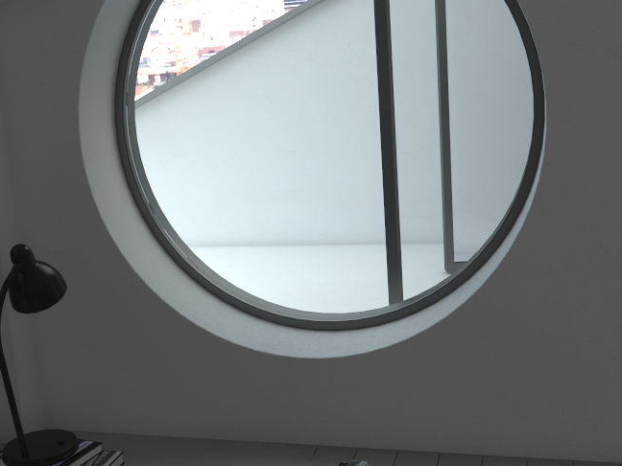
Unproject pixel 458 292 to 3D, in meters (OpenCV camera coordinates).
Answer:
(0.47, 0.19, 2.76)

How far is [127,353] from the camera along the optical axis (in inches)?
114

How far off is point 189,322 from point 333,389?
0.53 metres

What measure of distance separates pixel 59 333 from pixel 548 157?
1.73 metres

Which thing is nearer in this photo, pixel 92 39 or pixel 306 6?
pixel 92 39

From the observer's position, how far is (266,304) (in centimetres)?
2037

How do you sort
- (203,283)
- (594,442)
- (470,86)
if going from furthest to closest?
(470,86)
(203,283)
(594,442)

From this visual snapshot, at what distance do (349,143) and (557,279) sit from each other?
20636 mm

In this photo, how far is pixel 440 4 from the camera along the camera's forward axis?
1492 inches

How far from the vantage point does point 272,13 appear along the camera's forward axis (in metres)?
34.1

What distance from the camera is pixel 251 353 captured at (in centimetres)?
278

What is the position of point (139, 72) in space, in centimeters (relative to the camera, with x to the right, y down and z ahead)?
(-678, -636, 3342)

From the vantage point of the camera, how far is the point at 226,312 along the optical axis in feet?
9.80

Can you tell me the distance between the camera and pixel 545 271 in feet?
8.21

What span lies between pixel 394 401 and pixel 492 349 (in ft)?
1.15

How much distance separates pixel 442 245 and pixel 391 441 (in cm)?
3723

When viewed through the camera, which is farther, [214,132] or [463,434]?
[214,132]

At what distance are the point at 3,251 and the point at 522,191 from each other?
1714 millimetres

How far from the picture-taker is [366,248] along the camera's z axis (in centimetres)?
2289

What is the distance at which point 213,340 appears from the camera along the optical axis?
2809 millimetres

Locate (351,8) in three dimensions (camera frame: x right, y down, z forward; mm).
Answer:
(1058, -5898, 22481)

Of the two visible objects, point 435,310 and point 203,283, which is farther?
point 203,283

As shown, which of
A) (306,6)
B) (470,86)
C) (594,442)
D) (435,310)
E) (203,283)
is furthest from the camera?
(470,86)
